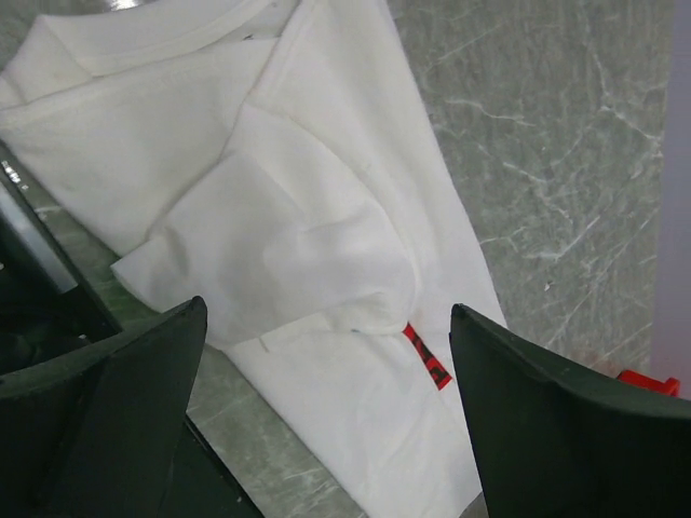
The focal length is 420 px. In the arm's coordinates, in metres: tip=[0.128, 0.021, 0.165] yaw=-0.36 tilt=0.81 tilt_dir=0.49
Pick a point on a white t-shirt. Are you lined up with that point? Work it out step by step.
White t-shirt: at (243, 145)
Spot straight below the gripper: (198, 226)
Offset right in the picture ~ 0.034 m
Offset up in the picture ~ 0.050 m
Picture right, in the arm's axes = (cos(yaw), sin(yaw)) = (cos(-0.36), sin(-0.36)) = (0.936, -0.352)
Picture up, in the arm's axes = (-sin(yaw), cos(yaw)) = (0.352, 0.936)
Move = offset right * picture right + offset up * picture up = 0.034 * (0.936, -0.352) + 0.050 * (0.352, 0.936) = (0.049, 0.035) m
Goal = tip + move = (0.128, 0.021) + (0.049, 0.035) = (0.177, 0.056) m
Distance to move = sqrt(0.049**2 + 0.035**2) = 0.060 m
Lined up (within 0.02 m)? 0.060 >= 0.02, so no
